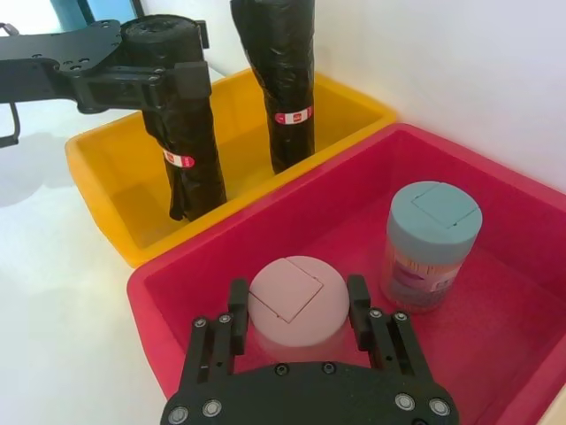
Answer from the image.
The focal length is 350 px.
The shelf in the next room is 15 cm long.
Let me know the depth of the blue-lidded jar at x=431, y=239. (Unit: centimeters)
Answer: 18.5 cm
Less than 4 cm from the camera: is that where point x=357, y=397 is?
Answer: no
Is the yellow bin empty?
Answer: No, it isn't.
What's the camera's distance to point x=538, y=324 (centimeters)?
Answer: 22.7 cm
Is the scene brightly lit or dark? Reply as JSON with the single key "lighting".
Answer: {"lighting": "bright"}
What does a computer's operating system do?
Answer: It manages the computer's hardware and lets other programs run on it.
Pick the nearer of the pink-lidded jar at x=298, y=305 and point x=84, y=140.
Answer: the pink-lidded jar at x=298, y=305
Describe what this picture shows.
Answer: Robot grippers reach over a red bin holding containers with pink and grey-blue lids, next to a yellow bin with black-wrapped cylindrical objects in it.
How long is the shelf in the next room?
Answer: 15 cm
